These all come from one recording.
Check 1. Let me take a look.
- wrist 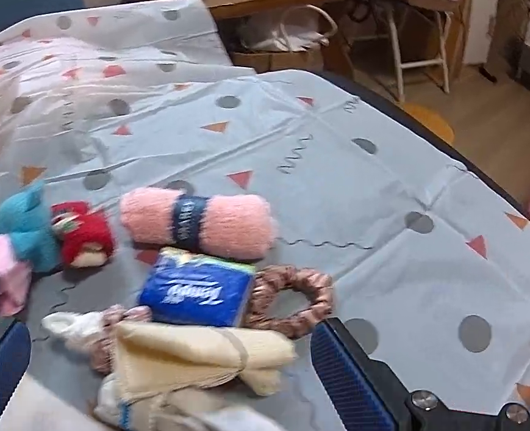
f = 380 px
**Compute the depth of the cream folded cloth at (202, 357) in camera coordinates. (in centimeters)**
18.7 cm

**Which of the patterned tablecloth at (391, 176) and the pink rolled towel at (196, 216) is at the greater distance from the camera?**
the patterned tablecloth

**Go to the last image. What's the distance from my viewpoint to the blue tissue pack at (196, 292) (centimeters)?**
24.8 cm

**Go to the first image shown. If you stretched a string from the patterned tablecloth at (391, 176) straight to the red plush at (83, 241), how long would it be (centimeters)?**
30.0 cm

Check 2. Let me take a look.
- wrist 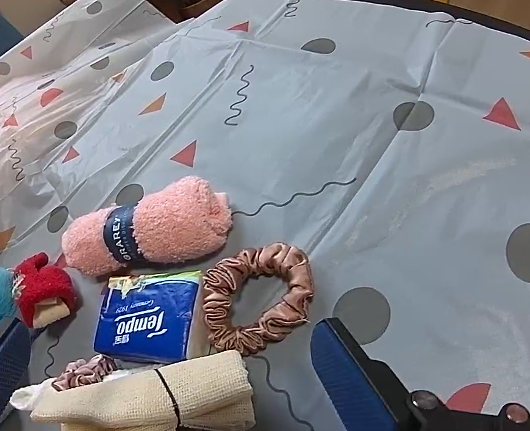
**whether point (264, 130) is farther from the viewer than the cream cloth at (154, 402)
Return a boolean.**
true

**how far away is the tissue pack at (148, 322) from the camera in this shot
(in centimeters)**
19.8 cm

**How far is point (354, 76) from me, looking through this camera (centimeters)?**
26.9 cm

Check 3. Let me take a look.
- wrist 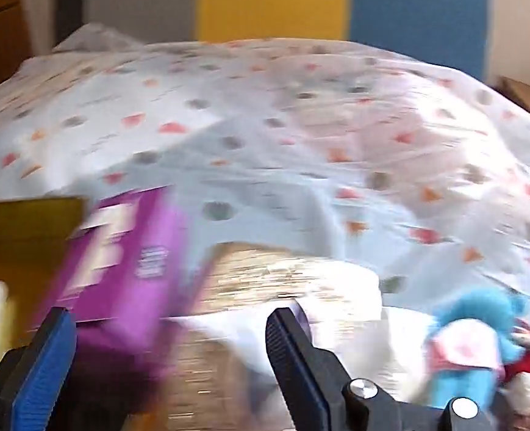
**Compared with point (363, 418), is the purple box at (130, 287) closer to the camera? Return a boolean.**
false

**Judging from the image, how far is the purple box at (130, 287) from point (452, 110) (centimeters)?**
59.4 cm

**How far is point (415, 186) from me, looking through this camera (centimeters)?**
46.3 cm

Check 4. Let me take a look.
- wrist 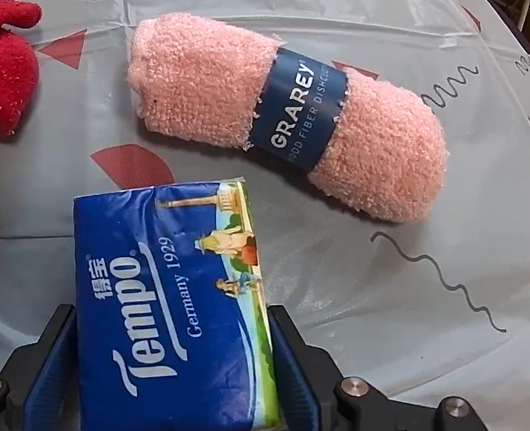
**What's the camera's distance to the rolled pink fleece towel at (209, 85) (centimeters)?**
11.5 cm

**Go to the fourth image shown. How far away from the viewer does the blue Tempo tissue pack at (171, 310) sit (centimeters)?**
9.2 cm

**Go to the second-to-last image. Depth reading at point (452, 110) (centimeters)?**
56.3 cm

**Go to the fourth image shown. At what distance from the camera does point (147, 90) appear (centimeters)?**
11.5 cm

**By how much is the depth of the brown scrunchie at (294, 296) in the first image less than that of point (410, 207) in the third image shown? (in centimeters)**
17.2 cm

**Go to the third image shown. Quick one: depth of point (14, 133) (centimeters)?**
48.8 cm

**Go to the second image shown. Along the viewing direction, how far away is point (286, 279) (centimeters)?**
20.8 cm

